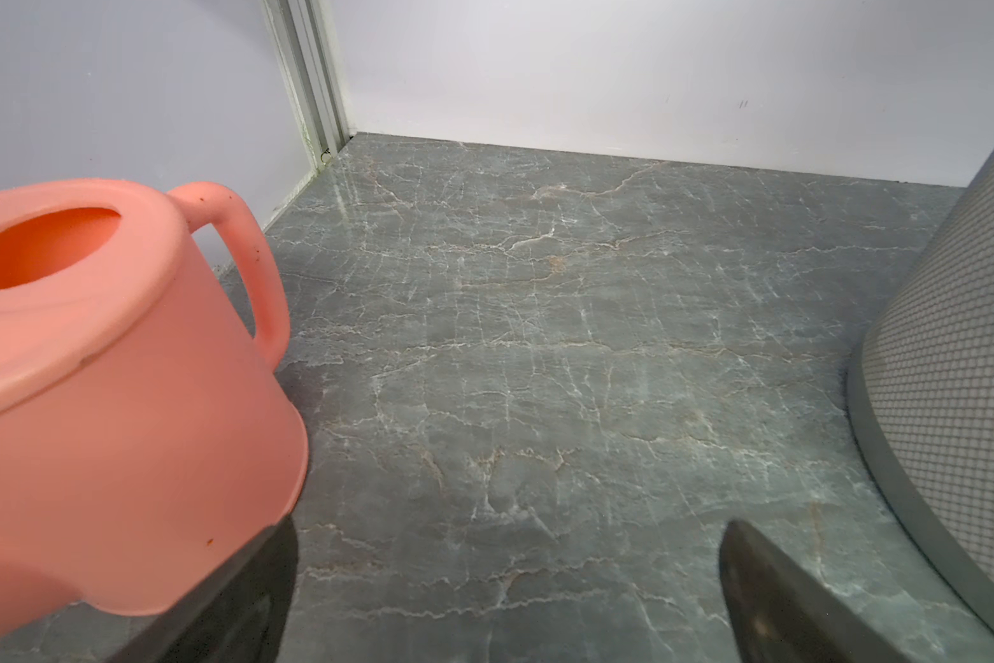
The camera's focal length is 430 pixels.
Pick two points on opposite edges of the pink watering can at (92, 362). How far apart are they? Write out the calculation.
True span ≈ 13.4 cm
Edge pixels: (92, 179), (92, 604)
Span in the image = 604 - 179 = 425 px
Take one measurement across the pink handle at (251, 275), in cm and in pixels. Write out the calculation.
True span ≈ 8.3 cm
Edge pixels: (197, 182), (288, 339)
Span in the image = sqrt((288 - 197)^2 + (339 - 182)^2) = 181 px
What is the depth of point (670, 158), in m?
0.419
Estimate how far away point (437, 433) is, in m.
0.213
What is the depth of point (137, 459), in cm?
12.0
